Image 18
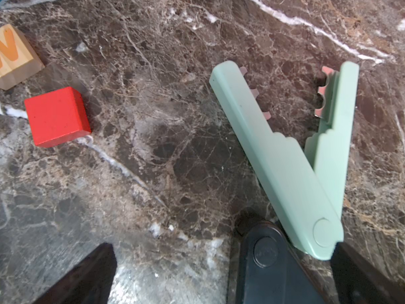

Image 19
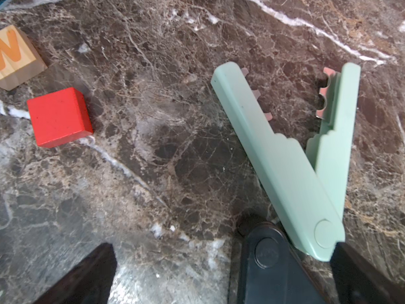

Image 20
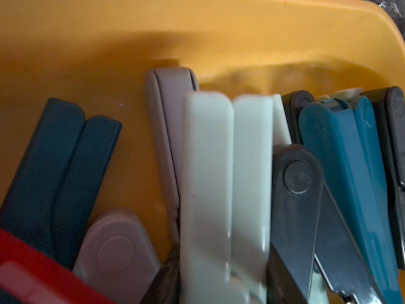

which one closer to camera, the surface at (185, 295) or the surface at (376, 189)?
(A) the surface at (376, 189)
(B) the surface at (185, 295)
(B) the surface at (185, 295)
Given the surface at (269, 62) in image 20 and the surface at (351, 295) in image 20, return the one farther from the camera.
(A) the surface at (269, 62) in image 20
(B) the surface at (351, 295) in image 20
(A) the surface at (269, 62) in image 20
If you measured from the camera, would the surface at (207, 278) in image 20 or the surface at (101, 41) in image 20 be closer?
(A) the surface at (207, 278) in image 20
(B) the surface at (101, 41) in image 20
(A) the surface at (207, 278) in image 20
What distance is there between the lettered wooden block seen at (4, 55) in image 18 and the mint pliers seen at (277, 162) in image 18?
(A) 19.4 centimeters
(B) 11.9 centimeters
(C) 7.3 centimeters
(A) 19.4 centimeters
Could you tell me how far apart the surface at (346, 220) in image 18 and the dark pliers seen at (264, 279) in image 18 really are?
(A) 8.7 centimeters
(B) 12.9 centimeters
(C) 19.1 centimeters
(A) 8.7 centimeters
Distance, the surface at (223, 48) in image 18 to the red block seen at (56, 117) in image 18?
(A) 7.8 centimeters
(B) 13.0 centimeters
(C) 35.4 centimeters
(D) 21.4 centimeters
(B) 13.0 centimeters
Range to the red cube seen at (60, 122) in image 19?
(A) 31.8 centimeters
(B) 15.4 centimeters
(B) 15.4 centimeters
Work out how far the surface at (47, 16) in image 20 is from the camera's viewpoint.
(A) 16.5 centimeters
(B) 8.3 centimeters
(B) 8.3 centimeters
